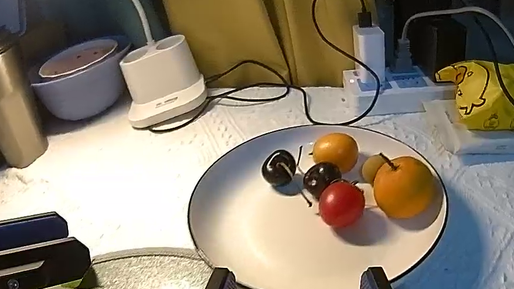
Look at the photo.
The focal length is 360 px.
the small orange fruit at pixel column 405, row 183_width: 4 cm.
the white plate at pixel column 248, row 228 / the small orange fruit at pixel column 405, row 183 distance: 11 cm.
